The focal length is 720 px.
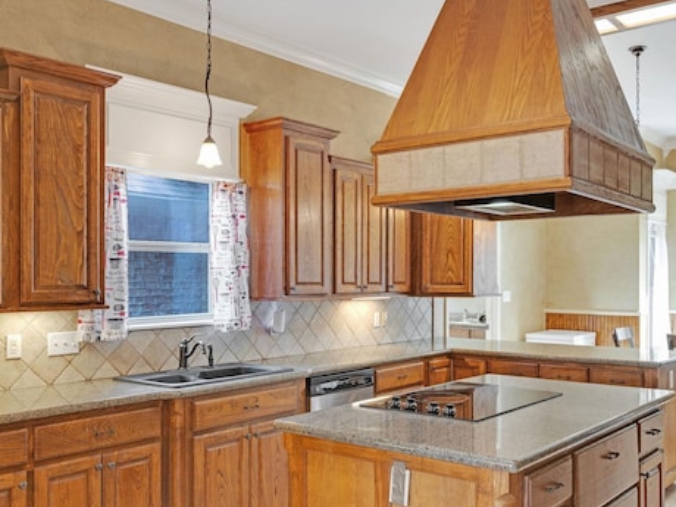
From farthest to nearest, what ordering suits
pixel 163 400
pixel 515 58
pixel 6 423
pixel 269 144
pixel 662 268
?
pixel 662 268 → pixel 269 144 → pixel 163 400 → pixel 6 423 → pixel 515 58

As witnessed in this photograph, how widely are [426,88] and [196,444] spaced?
2019 millimetres

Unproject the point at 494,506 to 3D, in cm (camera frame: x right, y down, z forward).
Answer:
(46, 74, 206)

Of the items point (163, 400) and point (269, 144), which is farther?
point (269, 144)

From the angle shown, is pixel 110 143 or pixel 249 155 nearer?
pixel 110 143

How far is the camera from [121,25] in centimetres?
398

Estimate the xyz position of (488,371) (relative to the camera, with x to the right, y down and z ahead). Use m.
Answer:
(1.07, 0.84, 5.05)

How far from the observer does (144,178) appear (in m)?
4.12

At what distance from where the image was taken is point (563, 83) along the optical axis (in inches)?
87.8

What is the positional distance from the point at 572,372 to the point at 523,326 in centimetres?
313

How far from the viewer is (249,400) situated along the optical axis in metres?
3.75

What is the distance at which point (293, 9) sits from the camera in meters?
4.22

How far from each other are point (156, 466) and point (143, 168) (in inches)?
62.1

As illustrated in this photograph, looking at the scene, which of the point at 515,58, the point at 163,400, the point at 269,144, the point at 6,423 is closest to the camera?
the point at 515,58

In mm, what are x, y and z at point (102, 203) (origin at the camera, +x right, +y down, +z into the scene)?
(-1094, -231, 3457)

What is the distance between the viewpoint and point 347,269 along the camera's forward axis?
486cm

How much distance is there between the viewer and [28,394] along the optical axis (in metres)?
3.29

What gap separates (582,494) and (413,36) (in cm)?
319

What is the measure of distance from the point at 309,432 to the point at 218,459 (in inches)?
51.0

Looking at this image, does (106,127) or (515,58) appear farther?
(106,127)

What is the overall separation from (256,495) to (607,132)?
8.37ft

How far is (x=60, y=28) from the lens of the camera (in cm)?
372

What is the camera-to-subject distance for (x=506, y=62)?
2.38m
